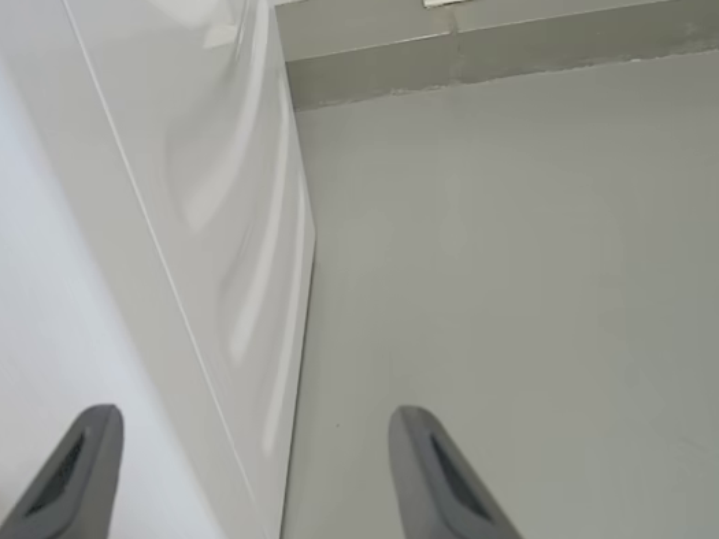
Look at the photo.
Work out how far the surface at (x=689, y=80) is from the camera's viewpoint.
Around 941 millimeters
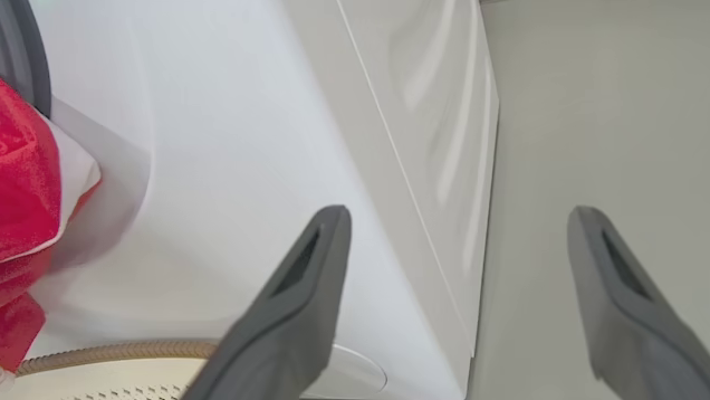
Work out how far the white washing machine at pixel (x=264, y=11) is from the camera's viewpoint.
Around 240 millimeters
